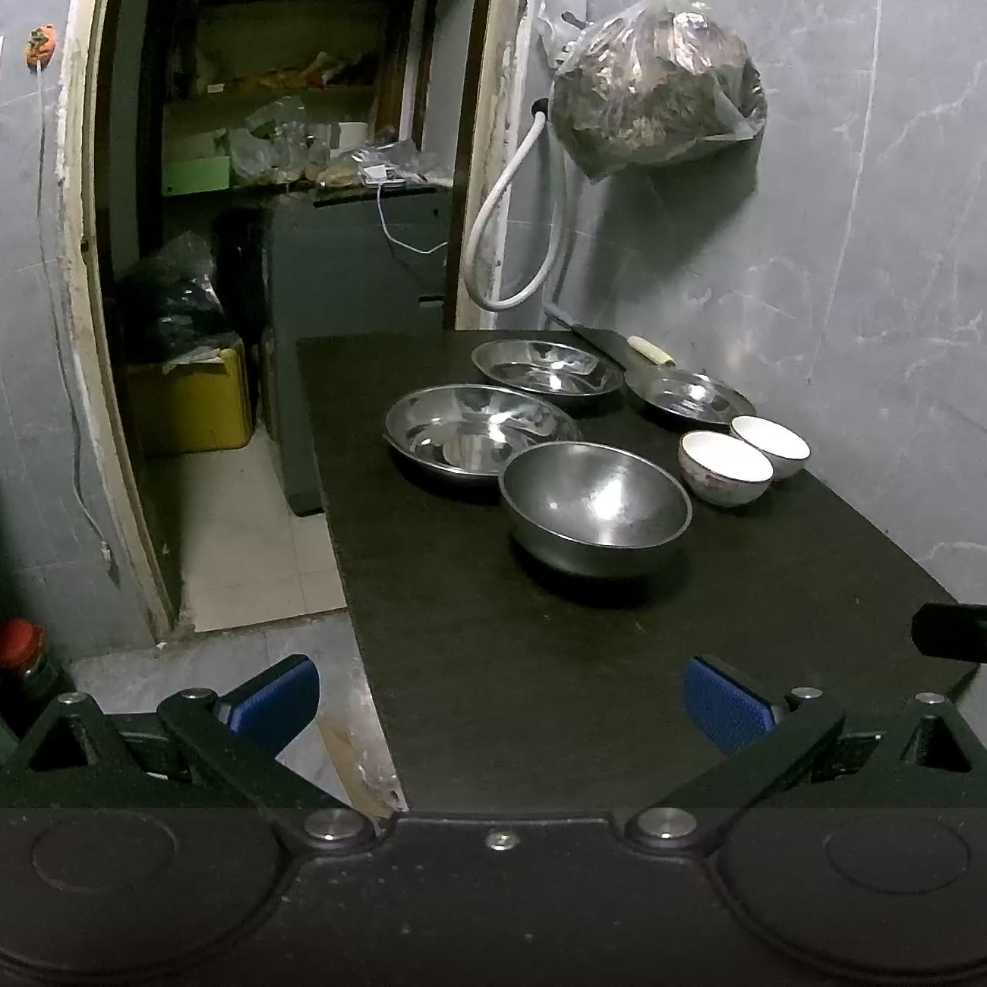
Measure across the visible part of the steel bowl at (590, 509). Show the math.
Physical size ≈ 12.3 cm
Edge pixels: (501, 495), (687, 526)
Size in the image = sqrt((687 - 501)^2 + (526 - 495)^2) = 189 px
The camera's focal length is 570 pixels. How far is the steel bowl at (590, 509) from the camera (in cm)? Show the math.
Depth = focal length * physical size / size in the image = 570 * 12.3 / 189 = 37.1 cm
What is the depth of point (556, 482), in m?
0.410
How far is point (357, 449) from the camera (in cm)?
47.7
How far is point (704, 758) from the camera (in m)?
0.266
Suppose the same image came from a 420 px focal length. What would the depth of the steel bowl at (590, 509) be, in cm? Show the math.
Depth = focal length * physical size / size in the image = 420 * 12.3 / 189 = 27.3 cm
